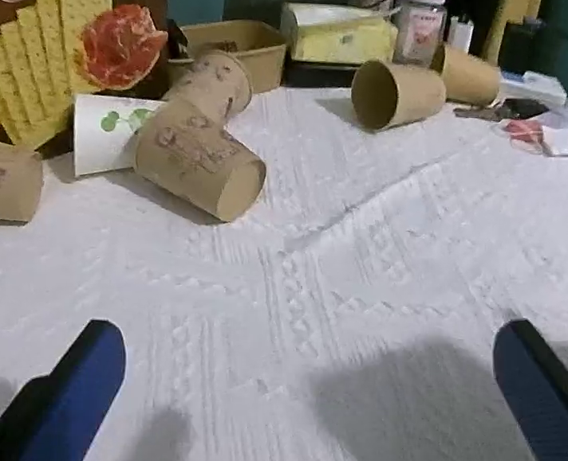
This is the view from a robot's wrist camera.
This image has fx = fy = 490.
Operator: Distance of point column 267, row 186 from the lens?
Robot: 0.404 metres
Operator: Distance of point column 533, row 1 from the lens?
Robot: 0.912 metres
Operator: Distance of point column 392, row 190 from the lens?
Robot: 0.408 metres
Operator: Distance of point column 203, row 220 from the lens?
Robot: 0.365 metres
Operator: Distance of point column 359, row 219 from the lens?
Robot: 0.375 metres
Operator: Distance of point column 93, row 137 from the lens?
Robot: 0.360 metres
